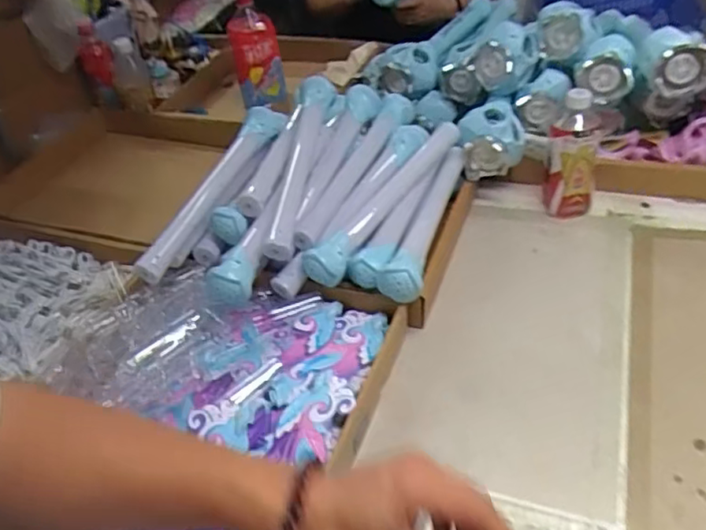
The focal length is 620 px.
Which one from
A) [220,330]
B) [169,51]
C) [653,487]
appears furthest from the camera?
[169,51]

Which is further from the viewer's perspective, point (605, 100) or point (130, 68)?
point (130, 68)

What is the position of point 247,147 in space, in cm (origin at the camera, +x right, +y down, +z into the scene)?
(-15.1, -16.8, 88.0)

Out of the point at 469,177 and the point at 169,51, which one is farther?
the point at 169,51

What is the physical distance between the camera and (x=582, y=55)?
92.5 cm

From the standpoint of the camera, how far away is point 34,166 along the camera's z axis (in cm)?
108.4

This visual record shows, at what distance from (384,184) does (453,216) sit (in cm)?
11.8

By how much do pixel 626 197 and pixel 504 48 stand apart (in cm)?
28.8

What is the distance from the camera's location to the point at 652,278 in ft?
2.607

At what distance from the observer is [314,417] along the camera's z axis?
0.637m

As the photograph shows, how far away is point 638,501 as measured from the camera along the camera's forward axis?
0.583m

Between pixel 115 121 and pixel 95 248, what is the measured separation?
13.92 inches

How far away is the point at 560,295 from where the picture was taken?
0.792 metres

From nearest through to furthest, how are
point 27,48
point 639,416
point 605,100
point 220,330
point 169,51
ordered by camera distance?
1. point 639,416
2. point 220,330
3. point 605,100
4. point 27,48
5. point 169,51

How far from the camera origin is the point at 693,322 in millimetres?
735

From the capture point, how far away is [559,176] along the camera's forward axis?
0.875 meters

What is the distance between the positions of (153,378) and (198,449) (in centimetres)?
32.6

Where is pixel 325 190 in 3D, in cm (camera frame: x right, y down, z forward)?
(-3.6, -9.9, 82.4)

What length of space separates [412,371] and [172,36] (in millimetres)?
1021

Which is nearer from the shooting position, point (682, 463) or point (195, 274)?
point (682, 463)

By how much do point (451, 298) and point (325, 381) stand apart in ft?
0.801

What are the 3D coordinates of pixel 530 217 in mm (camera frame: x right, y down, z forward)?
(269, -72, 934)

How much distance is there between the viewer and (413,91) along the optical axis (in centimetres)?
103.6
